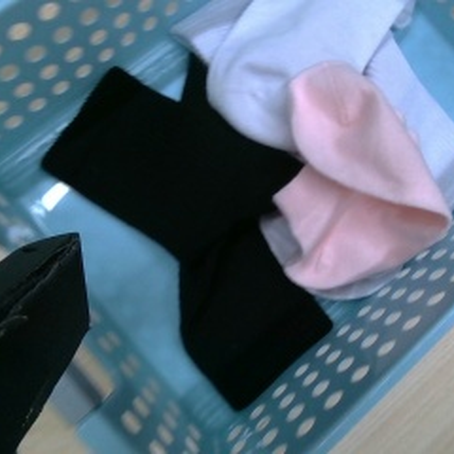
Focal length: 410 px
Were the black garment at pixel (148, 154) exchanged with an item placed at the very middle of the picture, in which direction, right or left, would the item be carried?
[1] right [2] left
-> 2
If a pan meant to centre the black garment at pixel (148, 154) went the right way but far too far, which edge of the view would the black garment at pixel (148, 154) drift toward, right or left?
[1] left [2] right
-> 2
